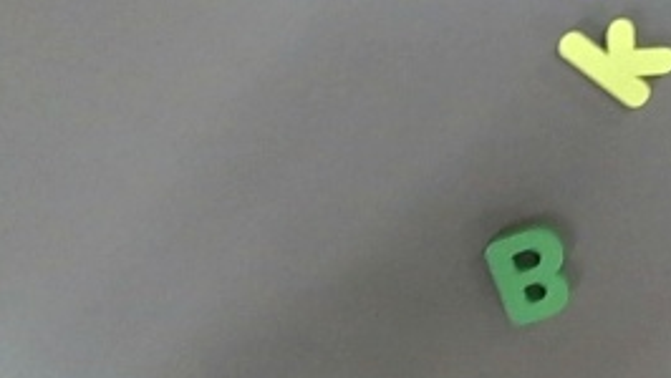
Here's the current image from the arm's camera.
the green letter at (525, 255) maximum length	3.3 centimeters
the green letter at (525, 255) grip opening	2.3 centimeters
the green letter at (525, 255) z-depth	33.1 centimeters
